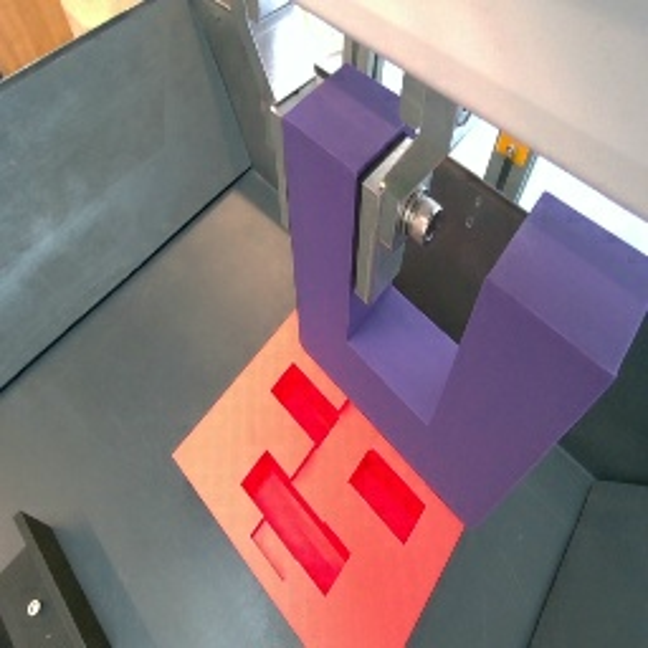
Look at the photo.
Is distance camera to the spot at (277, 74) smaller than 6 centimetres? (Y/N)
N.
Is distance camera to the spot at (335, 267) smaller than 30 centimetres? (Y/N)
Y.
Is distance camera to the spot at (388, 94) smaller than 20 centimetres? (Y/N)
Y.
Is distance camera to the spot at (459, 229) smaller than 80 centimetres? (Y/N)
Y.
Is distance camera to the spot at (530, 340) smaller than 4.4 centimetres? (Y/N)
N.
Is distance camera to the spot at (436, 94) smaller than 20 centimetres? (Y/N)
Y.
